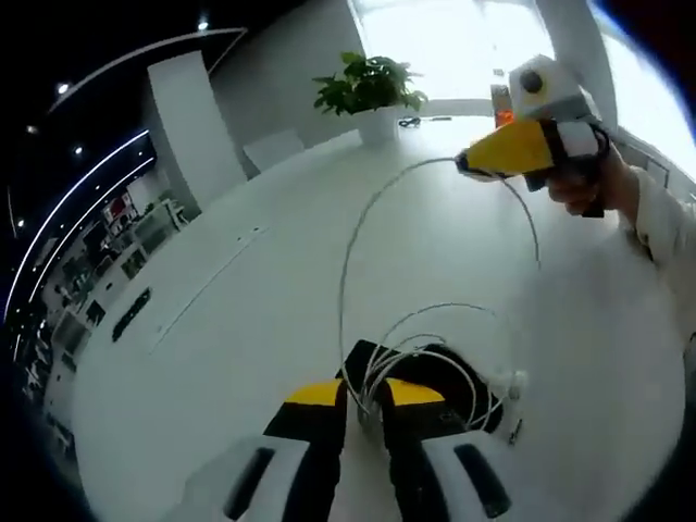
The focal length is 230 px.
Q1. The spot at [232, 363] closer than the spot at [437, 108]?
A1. yep

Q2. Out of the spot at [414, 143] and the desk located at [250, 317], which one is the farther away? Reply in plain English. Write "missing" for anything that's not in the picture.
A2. The spot at [414, 143] lies farther out.

